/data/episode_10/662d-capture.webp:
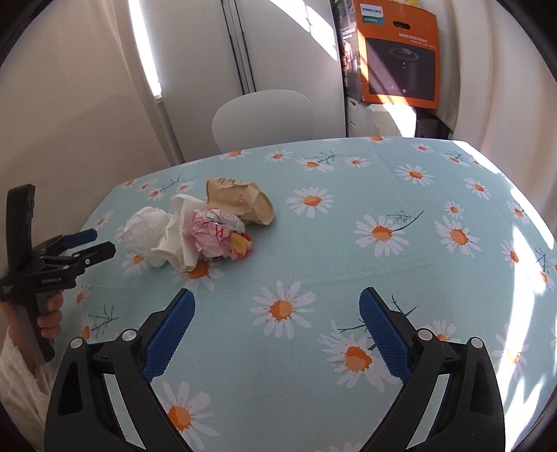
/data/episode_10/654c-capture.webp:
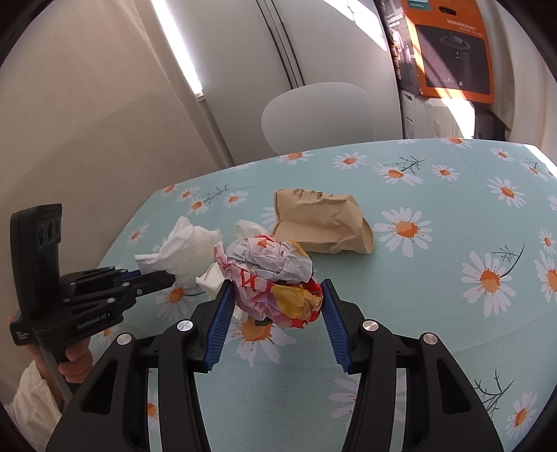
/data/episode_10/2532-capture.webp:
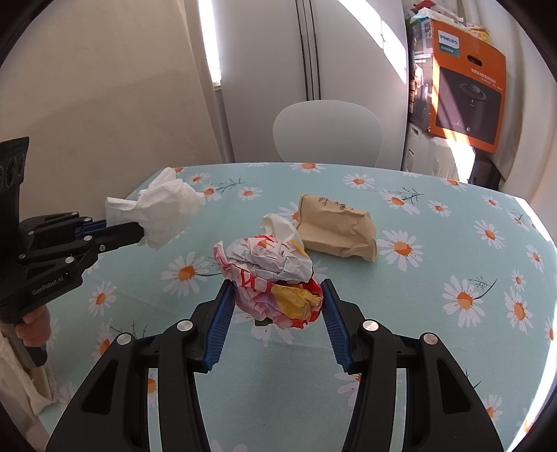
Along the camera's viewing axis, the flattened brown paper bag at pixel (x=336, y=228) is 0.200 m out.
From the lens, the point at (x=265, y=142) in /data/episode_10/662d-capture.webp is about 0.769 m away.
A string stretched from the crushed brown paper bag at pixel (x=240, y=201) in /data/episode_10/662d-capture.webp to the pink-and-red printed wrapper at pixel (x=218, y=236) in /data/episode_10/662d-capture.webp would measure 0.056 m.
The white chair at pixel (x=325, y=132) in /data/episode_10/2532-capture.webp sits 0.683 m from the camera.
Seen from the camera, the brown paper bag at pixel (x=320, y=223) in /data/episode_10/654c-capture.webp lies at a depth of 0.170 m.
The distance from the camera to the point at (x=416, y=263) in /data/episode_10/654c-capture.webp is 0.148 m.
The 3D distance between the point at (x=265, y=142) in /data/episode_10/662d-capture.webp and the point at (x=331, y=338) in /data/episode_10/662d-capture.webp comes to 0.757 m.
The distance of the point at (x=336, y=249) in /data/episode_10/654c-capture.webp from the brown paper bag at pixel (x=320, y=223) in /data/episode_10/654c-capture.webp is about 0.024 m.
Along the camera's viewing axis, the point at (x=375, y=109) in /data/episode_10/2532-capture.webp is 0.854 m out.
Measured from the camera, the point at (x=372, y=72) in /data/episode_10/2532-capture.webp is 0.728 m away.
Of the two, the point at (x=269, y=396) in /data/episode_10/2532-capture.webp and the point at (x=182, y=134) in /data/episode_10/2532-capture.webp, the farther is the point at (x=182, y=134) in /data/episode_10/2532-capture.webp.
